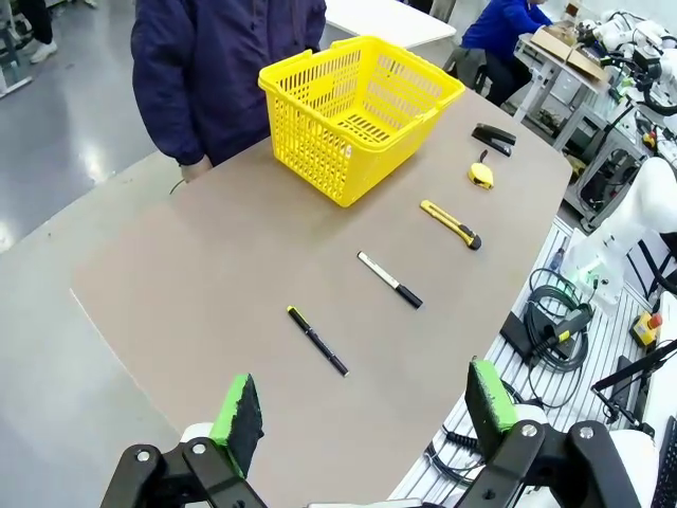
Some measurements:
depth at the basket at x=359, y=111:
86.9 cm
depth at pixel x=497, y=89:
235.2 cm
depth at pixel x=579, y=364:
77.7 cm
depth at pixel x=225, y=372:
50.2 cm
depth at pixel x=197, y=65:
69.3 cm
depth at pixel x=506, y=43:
215.0 cm
